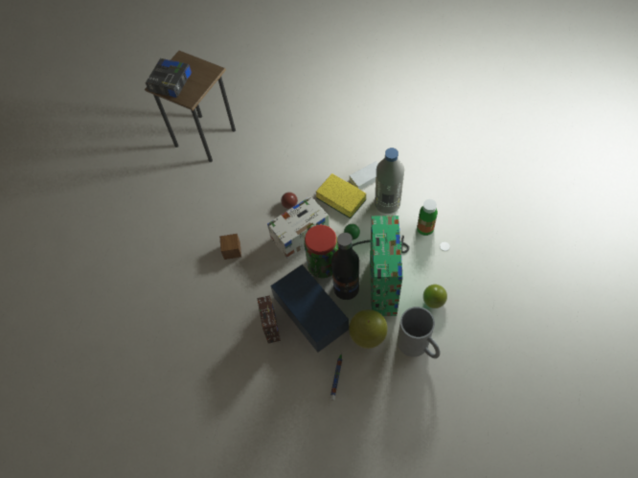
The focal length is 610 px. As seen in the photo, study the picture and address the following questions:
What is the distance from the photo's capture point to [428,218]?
1406 mm

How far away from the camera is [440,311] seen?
137.2 cm

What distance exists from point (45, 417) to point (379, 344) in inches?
28.71

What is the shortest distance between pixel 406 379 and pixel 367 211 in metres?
0.436

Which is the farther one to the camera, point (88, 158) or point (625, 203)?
point (88, 158)

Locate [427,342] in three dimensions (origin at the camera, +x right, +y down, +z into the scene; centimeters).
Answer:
(22.9, 21.8, 127.0)

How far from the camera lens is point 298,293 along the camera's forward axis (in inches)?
52.86

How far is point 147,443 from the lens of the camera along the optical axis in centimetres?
126.2

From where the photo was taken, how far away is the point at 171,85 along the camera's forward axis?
1.416m

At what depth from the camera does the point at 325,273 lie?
55.23 inches

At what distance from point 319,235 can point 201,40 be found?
0.844m

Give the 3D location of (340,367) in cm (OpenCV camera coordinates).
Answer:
(4.7, 27.8, 131.2)

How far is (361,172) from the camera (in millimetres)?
1548

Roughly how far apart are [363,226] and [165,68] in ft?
1.958

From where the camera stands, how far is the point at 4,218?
1.562m

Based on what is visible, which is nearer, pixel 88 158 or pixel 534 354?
pixel 534 354

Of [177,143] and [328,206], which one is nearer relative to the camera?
[328,206]
